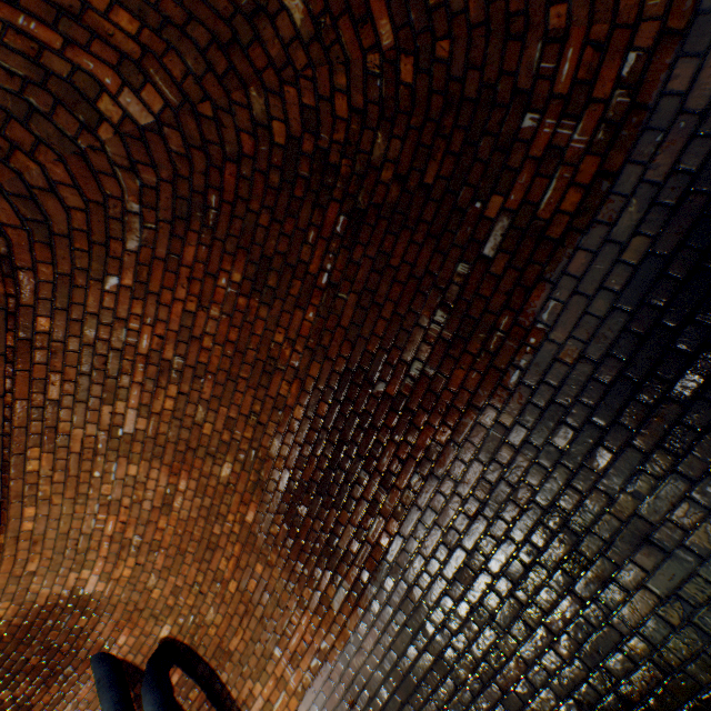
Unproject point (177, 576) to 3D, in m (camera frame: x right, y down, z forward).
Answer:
(-1.94, 2.40, 3.87)

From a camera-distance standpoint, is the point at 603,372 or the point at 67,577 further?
the point at 67,577

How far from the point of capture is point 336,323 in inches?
106

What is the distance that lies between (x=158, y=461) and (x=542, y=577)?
3236 millimetres

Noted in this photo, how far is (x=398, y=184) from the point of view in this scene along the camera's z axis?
2.34 metres

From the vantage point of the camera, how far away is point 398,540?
258 centimetres

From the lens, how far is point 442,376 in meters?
2.30

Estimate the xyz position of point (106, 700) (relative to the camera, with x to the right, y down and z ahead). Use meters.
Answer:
(-2.63, 3.64, 3.75)

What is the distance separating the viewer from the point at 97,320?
8.95 ft

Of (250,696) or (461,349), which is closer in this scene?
(461,349)

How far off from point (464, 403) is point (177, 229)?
7.76ft

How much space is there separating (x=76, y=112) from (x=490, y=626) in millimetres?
3917

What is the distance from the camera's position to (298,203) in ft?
8.36

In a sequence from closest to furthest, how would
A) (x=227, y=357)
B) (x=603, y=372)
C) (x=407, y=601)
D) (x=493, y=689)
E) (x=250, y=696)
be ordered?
(x=603, y=372) < (x=493, y=689) < (x=407, y=601) < (x=227, y=357) < (x=250, y=696)

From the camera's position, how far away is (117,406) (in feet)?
10.1

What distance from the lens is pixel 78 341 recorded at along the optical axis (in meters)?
2.75

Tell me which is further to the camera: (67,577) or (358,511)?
(67,577)

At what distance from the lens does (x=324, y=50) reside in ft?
6.77

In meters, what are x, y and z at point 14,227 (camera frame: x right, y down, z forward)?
(-2.16, -0.81, 2.26)

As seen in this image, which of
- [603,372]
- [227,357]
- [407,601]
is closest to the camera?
[603,372]

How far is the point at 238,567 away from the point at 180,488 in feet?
3.35

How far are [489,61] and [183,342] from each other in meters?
2.79

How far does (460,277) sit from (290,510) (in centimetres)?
248
